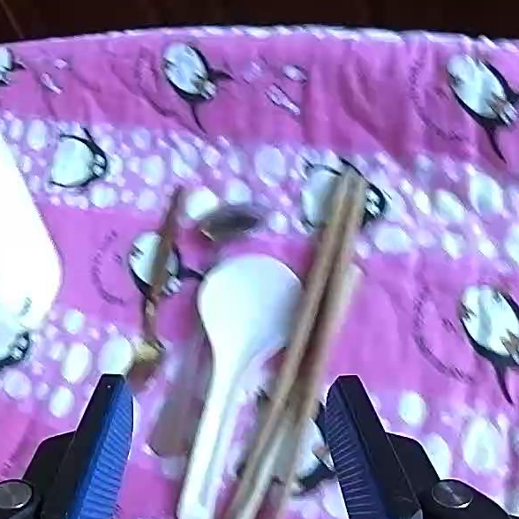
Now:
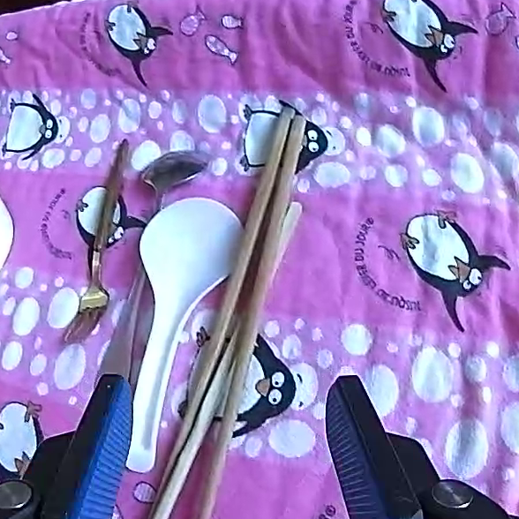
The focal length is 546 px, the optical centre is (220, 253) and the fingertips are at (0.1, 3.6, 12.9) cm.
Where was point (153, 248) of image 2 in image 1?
[211, 303]
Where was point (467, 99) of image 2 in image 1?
out of view
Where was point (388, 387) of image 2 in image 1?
[441, 457]
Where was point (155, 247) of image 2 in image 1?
[214, 303]
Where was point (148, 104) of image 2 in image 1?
[205, 150]
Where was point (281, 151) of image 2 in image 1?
[341, 212]
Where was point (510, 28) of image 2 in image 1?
out of view
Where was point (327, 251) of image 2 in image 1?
[386, 318]
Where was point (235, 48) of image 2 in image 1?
[297, 101]
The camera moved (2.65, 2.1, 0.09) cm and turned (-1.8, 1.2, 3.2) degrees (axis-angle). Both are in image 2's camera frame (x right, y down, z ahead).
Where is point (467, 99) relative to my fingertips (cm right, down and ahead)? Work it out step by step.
Same point in image 1: out of view, so can't triangulate
Estimated depth ~ 27.5 cm
Right of the camera ~ 13.9 cm
Down from the camera ~ -8.6 cm
Offset = (right, down, depth) - fingertips = (13.9, -8.6, 27.5) - (0.1, 3.6, 12.9) = (13.8, -12.2, 14.6) cm
Would the fingertips close on that exact spot? no
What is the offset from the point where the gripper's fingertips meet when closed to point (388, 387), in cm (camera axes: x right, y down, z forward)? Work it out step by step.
Same point in image 1: (441, 457)
Lens distortion: too large to triangulate
Estimated depth ~ 22.0 cm
Right of the camera ~ 7.2 cm
Down from the camera ~ 5.7 cm
Offset = (right, down, depth) - fingertips = (7.2, 5.7, 22.0) - (0.1, 3.6, 12.9) = (7.1, 2.1, 9.1) cm
Would the fingertips close on that exact spot? no
